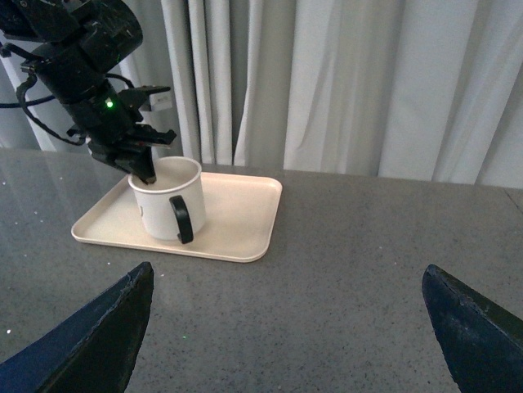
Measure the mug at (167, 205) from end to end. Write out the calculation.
Actual size: about 12.1 cm
Endpoints: (163, 158), (171, 240)
Size in the image = sqrt((171 - 163)^2 + (240 - 158)^2) = 82 px
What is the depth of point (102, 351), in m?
0.072
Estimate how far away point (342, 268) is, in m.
0.436
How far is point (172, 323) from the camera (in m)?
0.364
